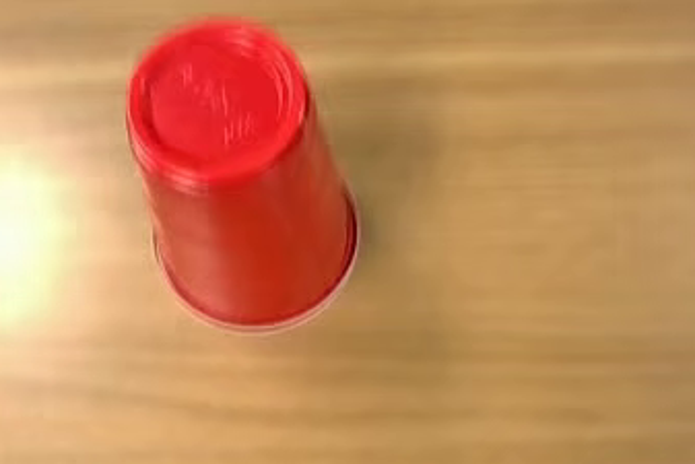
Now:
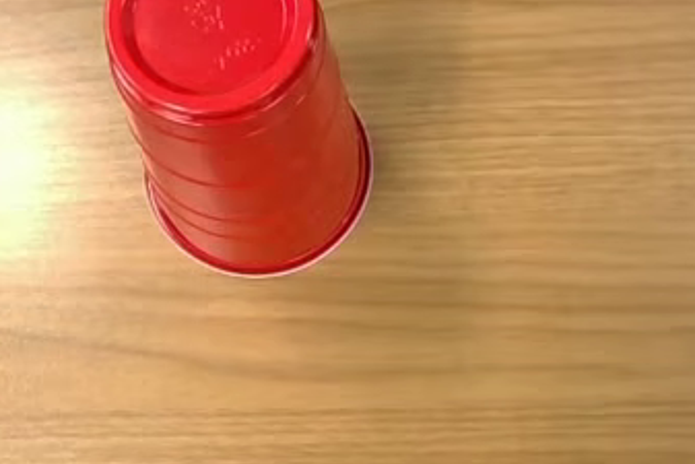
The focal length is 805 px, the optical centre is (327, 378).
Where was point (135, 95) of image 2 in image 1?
[150, 164]
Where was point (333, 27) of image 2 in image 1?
[323, 109]
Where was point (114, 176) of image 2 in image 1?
[126, 239]
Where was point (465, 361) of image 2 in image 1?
[444, 407]
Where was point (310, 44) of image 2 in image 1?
[302, 122]
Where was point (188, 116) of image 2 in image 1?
[195, 183]
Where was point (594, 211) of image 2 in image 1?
[560, 270]
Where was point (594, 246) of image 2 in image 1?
[561, 302]
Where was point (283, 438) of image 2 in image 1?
out of view
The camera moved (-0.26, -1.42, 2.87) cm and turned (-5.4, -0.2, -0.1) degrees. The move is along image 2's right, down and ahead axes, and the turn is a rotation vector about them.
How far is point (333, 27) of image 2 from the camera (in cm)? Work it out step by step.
In image 1: (323, 109)
Lens distortion: small
Corrected for the turn = (323, 109) rotated by (5.4, 0.2, 0.1) degrees = (326, 22)
Disparity in x = 326 - 333 = -7 px, too small to triangulate
Depth: about 35.3 cm
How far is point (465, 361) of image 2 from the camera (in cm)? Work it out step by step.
In image 1: (444, 407)
Lens distortion: small
Corrected for the turn = (444, 407) rotated by (5.4, 0.2, 0.1) degrees = (447, 331)
Disparity in y = 331 - 361 = -30 px
Pixels from centre = 331 - 378 = -47 px
Depth = (focal length * move down - pixels from centre * move ahead) / disparity = (805 * (-1.42) - (-47) * 2.87) / (-30) = (-1143.1 - (-134.89)) / (-30) = -1008.21 / (-30) = 33.6 cm
